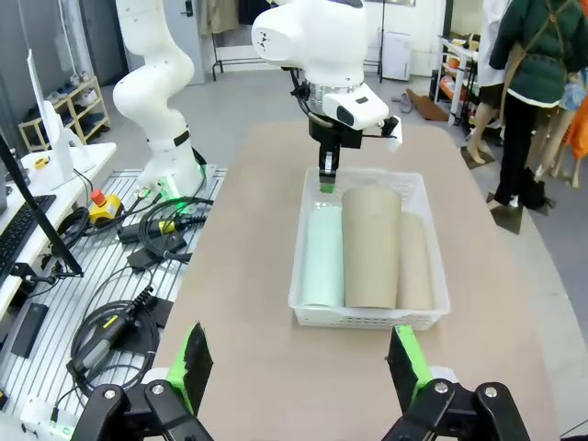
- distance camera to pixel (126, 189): 3.2 feet
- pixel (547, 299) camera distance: 4.5 feet
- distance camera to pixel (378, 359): 1.4 feet
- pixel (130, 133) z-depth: 9.4 feet
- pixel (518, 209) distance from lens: 6.1 feet
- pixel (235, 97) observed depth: 10.4 feet
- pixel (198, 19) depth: 10.1 feet
